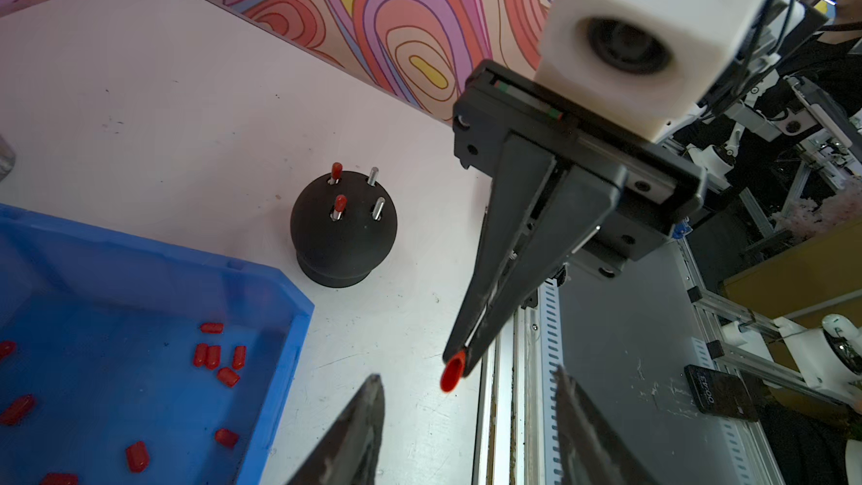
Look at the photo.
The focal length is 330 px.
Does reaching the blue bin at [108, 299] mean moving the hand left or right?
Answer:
Left.
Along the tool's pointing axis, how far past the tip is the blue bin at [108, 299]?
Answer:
6.8 inches.
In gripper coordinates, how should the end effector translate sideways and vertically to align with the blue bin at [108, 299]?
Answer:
Left by 13.2 inches, then down by 4.7 inches.
